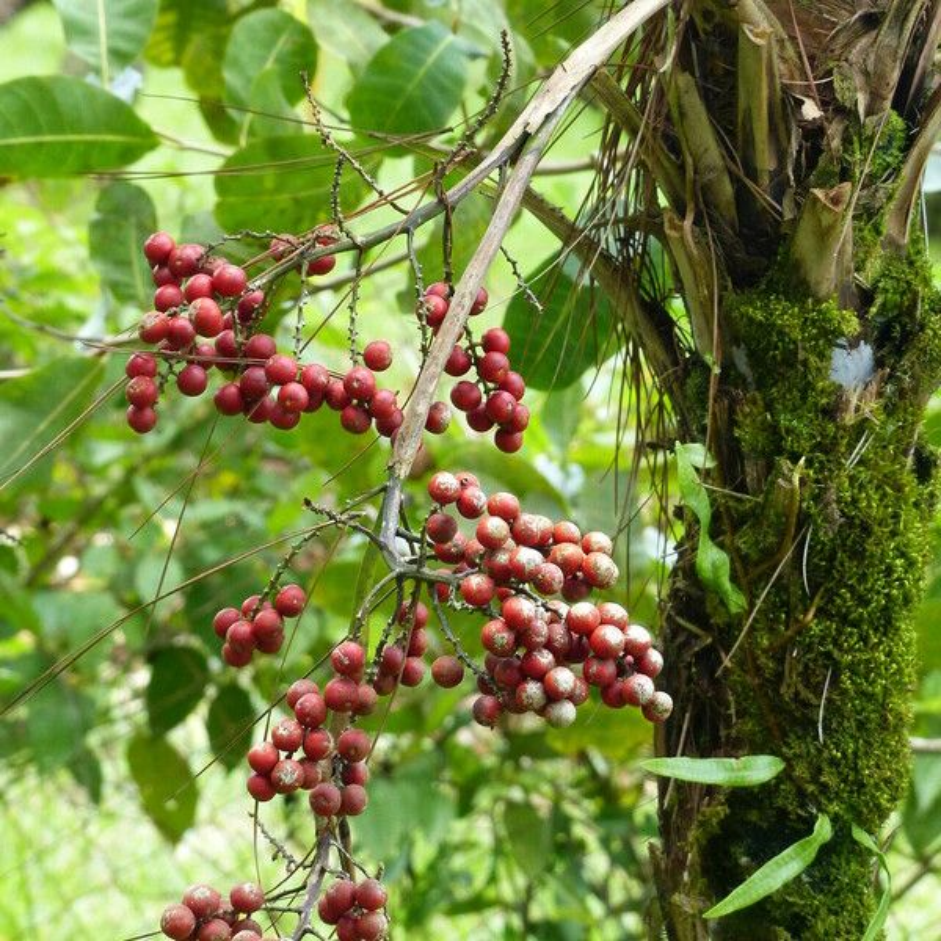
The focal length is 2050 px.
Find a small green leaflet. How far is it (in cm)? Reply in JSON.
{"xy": [703, 512], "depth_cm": 97.0}
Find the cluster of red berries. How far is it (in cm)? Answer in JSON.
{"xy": [534, 620], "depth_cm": 84.0}
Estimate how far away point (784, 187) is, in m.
1.004
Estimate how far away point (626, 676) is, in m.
0.887
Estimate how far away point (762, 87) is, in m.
0.978
